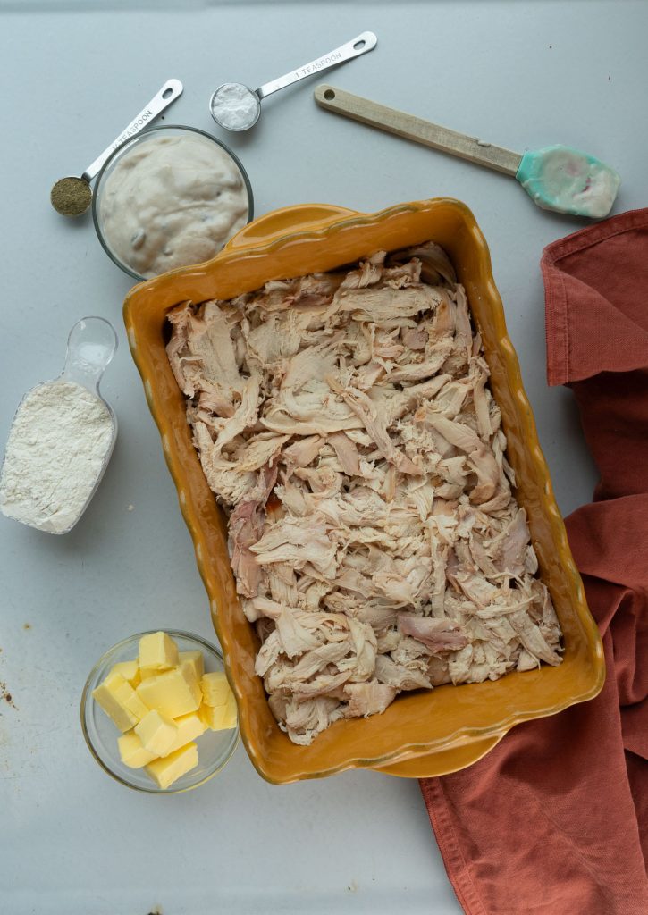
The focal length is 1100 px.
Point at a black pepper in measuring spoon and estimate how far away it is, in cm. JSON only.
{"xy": [79, 188], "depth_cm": 78.3}
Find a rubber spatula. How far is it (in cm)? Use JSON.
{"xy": [532, 167], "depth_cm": 78.8}
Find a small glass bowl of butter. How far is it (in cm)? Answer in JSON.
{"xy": [152, 723], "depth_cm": 73.4}
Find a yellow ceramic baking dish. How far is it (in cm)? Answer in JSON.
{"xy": [413, 716], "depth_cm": 70.6}
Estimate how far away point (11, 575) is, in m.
0.804
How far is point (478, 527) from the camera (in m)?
0.718
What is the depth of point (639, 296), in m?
0.783
